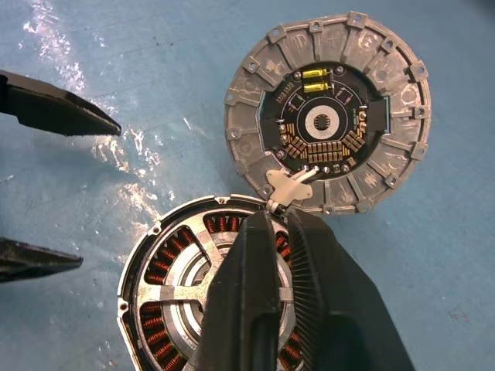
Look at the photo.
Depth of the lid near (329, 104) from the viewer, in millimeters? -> 149 mm
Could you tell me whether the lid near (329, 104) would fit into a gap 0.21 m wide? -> yes
